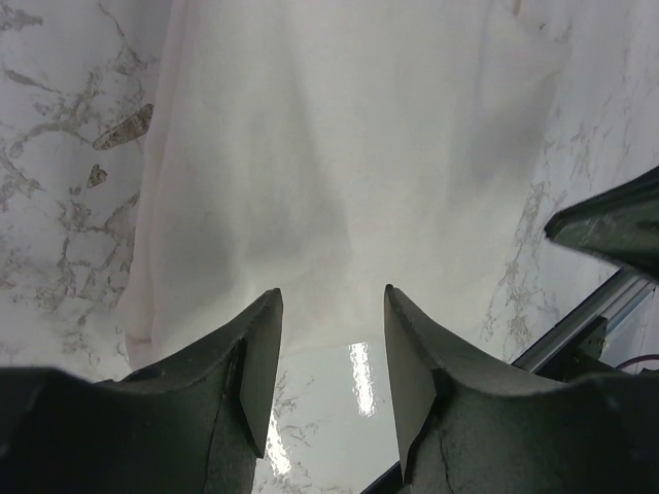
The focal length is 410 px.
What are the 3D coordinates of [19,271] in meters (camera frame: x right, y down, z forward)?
(-0.115, 0.008, 0.144)

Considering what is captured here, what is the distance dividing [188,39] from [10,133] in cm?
7.1

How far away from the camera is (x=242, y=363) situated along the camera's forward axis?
0.288 ft

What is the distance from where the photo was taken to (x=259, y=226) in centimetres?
19.1

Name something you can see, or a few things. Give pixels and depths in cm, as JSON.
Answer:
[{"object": "glossy white marble tabletop", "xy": [360, 382], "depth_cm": 27.8}]

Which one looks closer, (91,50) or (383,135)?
(91,50)

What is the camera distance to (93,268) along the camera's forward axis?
0.158 m

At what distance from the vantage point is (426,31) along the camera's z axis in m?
0.219

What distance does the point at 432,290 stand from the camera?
0.286 meters

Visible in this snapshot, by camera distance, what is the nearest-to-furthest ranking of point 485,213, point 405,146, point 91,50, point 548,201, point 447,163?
point 91,50
point 405,146
point 447,163
point 485,213
point 548,201

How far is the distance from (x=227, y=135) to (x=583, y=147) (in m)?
0.351

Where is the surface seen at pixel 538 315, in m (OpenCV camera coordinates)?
(0.213, 0.070, 0.421)

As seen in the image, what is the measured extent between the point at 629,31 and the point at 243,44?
38.5 centimetres

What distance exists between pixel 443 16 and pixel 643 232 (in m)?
0.153

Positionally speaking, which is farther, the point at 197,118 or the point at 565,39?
the point at 565,39

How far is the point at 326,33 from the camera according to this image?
0.186 meters

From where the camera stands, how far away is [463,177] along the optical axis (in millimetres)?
274

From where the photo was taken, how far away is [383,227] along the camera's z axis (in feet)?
0.795
